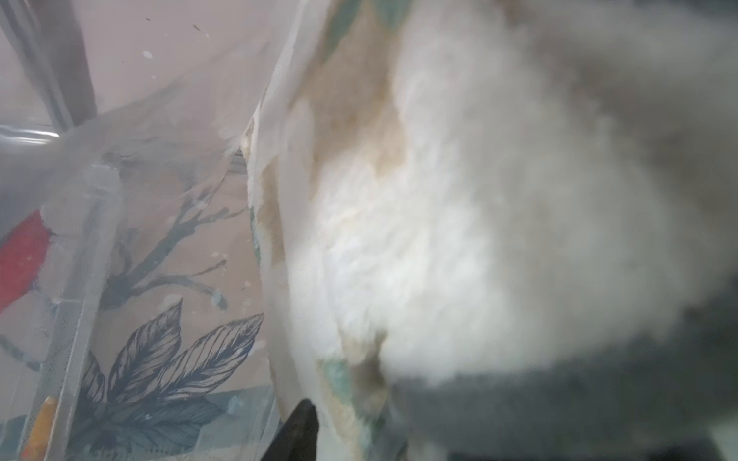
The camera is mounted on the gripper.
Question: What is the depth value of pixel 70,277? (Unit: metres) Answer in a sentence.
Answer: Pixel 70,277 has a depth from the camera of 0.598 metres.

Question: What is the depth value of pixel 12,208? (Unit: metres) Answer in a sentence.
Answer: Pixel 12,208 has a depth from the camera of 0.625 metres.

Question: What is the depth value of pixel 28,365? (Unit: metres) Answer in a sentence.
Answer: Pixel 28,365 has a depth from the camera of 0.557 metres.

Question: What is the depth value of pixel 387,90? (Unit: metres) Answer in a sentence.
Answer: Pixel 387,90 has a depth from the camera of 0.068 metres.

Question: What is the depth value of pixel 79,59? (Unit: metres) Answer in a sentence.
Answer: Pixel 79,59 has a depth from the camera of 0.572 metres.

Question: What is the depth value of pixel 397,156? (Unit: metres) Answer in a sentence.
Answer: Pixel 397,156 has a depth from the camera of 0.065 metres.

